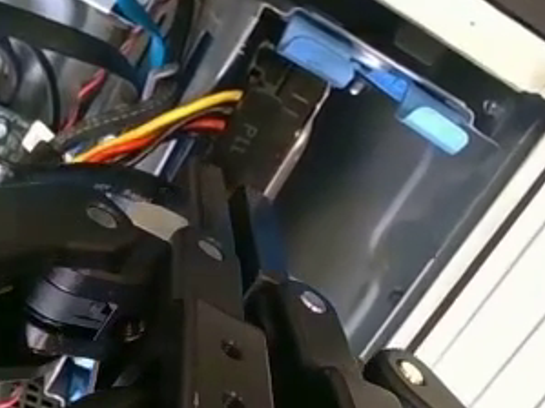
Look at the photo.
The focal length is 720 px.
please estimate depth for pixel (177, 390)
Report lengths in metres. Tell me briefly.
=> Seen from the camera, pixel (177, 390) lies at a depth of 0.081 m.
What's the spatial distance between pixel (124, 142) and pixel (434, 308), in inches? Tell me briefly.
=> The distance from pixel (124, 142) to pixel (434, 308) is 3.4 in.
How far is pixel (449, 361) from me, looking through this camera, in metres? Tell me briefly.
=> The distance from the camera to pixel (449, 361) is 0.409 m.
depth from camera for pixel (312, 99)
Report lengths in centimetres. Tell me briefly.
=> The z-distance from the camera to pixel (312, 99) is 16.8 cm.
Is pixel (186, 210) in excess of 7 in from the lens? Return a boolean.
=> false
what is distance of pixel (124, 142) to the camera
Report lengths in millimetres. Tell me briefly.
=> Relative to the camera, pixel (124, 142) sits at a depth of 158 mm.
